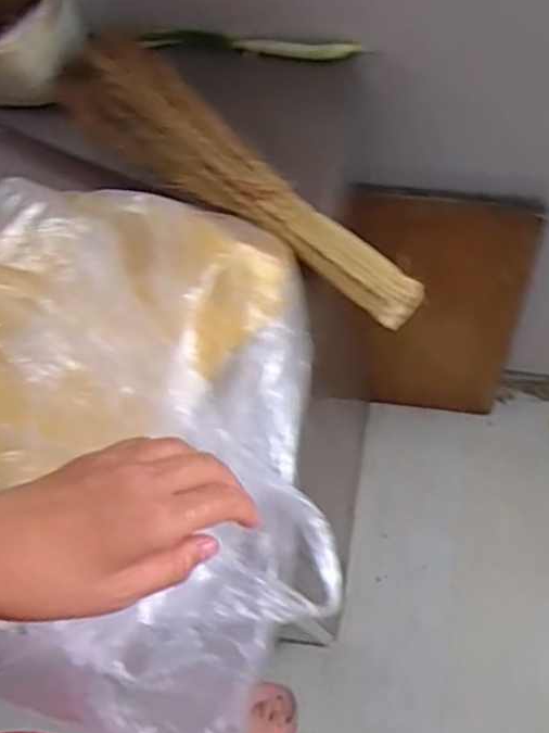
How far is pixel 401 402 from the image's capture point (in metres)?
1.30

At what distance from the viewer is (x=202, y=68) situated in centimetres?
69.0

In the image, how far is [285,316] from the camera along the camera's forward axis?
51.8 centimetres

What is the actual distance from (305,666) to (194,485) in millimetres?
903

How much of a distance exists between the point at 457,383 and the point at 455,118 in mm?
574

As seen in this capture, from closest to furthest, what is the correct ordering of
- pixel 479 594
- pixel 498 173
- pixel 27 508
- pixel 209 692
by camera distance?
pixel 27 508 < pixel 209 692 < pixel 498 173 < pixel 479 594

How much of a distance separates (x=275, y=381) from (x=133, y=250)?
0.16 m

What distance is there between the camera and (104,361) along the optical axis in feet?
1.58

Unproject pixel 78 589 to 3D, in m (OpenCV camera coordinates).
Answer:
(-0.084, 0.096, 0.339)

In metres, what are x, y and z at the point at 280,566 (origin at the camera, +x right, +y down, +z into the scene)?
(0.005, 0.124, 0.472)

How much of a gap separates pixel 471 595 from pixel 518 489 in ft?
0.64

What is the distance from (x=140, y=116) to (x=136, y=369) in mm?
249

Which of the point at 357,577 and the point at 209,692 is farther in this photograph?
the point at 357,577

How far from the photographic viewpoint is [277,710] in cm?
112.6

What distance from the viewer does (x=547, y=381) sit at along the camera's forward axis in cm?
124.0

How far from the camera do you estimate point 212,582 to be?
1.478 feet

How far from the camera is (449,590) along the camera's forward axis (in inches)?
47.83

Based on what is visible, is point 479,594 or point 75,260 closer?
point 75,260

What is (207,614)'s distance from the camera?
0.44 meters

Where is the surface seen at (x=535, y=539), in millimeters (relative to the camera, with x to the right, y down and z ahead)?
(445, 292, 1232)

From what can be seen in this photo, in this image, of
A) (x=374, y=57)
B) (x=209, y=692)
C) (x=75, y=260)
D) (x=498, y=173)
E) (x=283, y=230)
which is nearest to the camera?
(x=209, y=692)

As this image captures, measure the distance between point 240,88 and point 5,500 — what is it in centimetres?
48.6

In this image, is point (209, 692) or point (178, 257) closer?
point (209, 692)
